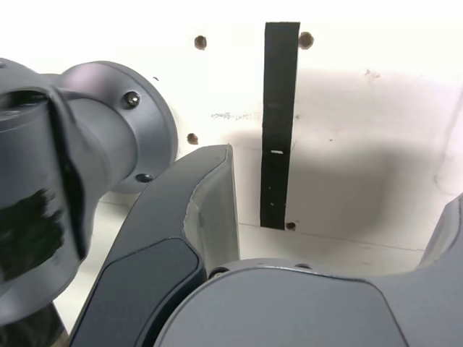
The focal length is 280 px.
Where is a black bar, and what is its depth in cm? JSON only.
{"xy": [282, 35], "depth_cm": 16.3}
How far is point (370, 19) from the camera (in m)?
0.150
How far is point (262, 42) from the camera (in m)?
0.168
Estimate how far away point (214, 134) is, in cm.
20.4
